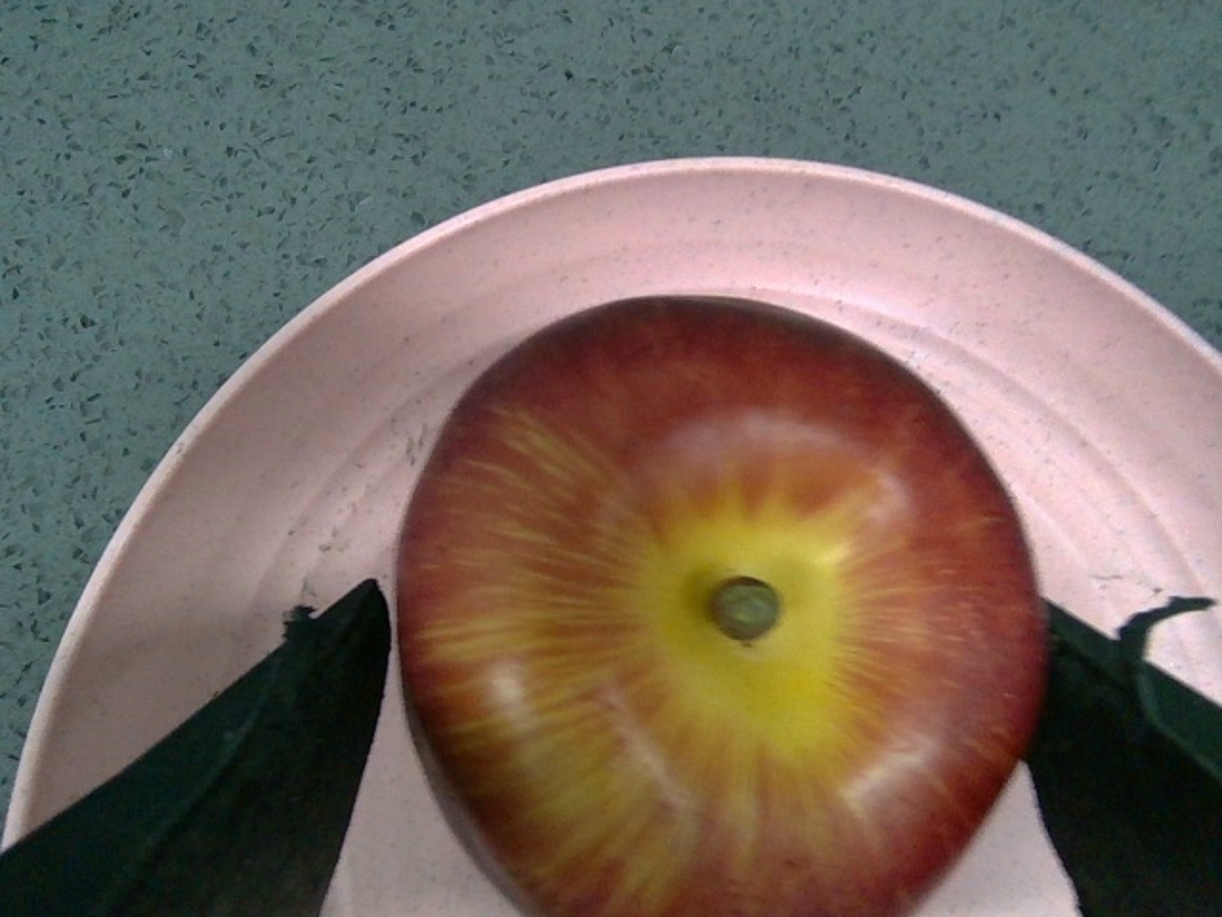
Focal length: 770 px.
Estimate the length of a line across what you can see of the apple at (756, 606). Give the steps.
Actual size ≈ 6.5 cm
Edge pixels: (398, 606), (1041, 606)
Size in the image = 1041 - 398 = 643 px
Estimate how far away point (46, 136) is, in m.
0.161
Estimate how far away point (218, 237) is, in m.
0.157
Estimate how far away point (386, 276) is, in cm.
12.4
